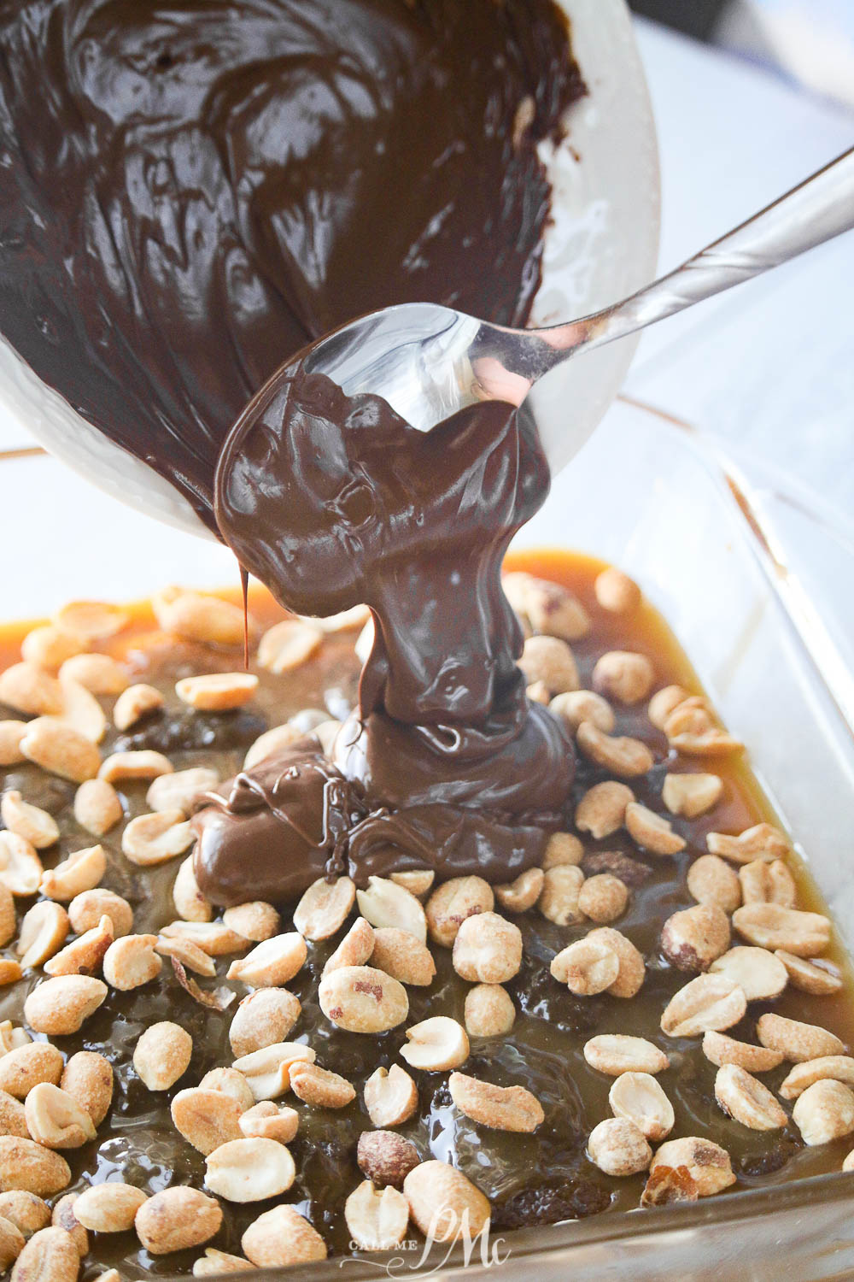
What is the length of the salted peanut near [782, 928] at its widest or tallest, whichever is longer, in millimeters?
Approximately 15 millimeters.
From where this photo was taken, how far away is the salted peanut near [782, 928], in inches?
11.1 inches.
